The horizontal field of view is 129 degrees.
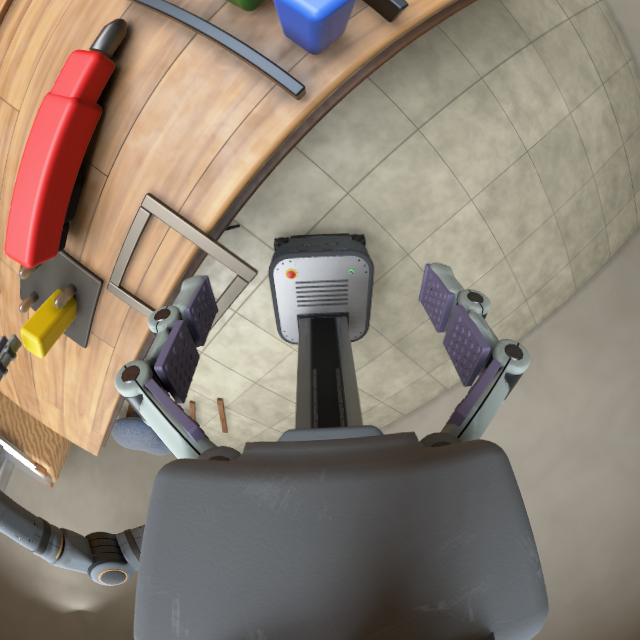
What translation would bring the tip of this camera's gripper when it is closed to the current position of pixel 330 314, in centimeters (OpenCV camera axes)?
(4.5, -0.6, 105.8)

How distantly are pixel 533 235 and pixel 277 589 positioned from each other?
69.08 inches

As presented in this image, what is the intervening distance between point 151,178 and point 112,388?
547 millimetres

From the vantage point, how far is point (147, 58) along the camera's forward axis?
197 millimetres

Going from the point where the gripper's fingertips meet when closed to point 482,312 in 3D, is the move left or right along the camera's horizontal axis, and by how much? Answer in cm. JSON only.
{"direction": "right", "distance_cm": 6.7}

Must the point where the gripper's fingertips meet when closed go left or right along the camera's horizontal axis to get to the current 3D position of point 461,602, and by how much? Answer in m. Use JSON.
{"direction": "right", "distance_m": 0.023}

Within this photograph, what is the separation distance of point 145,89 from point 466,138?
1225 millimetres

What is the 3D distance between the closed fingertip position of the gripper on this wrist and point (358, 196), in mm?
1128

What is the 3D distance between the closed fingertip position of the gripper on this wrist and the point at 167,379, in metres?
0.082

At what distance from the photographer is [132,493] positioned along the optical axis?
78.74 inches

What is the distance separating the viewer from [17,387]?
61.9 centimetres

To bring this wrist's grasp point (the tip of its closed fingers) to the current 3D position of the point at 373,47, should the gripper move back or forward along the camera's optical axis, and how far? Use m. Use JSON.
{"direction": "forward", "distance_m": 0.077}

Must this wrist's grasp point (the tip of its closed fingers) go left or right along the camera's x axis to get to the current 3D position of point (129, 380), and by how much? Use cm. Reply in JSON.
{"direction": "left", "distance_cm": 6.2}

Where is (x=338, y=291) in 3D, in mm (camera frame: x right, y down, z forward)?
(74, -114, 1134)

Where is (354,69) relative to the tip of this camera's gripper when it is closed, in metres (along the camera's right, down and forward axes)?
(0.041, -0.274, 0.099)

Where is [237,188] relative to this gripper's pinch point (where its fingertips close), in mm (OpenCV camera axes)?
(-104, -150, 187)

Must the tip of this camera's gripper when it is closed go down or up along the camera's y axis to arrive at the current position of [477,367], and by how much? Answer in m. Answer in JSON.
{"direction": "down", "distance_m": 0.035}

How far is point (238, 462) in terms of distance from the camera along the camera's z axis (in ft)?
0.165

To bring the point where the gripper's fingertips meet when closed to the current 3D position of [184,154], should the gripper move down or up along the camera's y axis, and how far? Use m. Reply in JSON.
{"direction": "up", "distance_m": 0.192}

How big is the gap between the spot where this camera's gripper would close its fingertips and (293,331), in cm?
112.7
